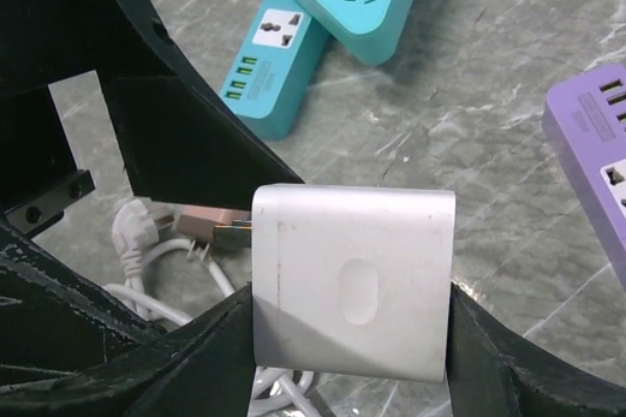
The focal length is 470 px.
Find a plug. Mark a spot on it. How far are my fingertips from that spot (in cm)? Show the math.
Where the fingertips would meet: at (350, 298), depth ~ 14.9 cm
Plug: at (351, 261), depth ~ 12.6 cm
Forward = object depth - fingertip depth = 12.6 - 14.9 = -2.3 cm
Right of the fingertips ~ 0.1 cm
Down from the fingertips ~ -1.3 cm
Straight-line distance = sqrt(forward**2 + right**2 + down**2) = sqrt((-2.3)**2 + 0.1**2 + (-1.3)**2) = 2.6 cm
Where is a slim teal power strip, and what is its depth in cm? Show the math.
Position in the image: (276, 61)
Edge pixels: (242, 47), (310, 79)
Span in the image = sqrt((310 - 242)**2 + (79 - 47)**2) = 75 px
Real span ~ 5.7 cm
Depth = focal length * real span / span in the image = 470 * 5.7 / 75 = 35.7 cm
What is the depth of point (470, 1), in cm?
35.8
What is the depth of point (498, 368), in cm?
8.8
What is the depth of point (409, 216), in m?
0.122
